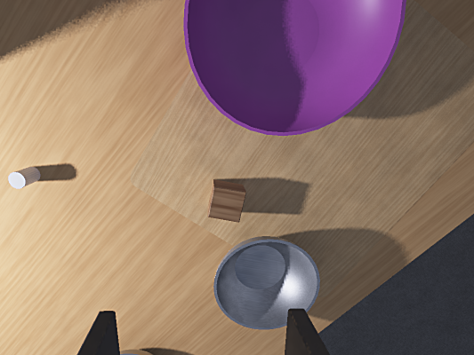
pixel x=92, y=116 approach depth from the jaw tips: 22.5 cm
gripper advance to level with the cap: 20.0 cm
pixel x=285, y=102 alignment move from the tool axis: Right: 8.1 cm, up: 9.5 cm
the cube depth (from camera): 29.9 cm
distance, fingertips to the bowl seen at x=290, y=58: 26.5 cm
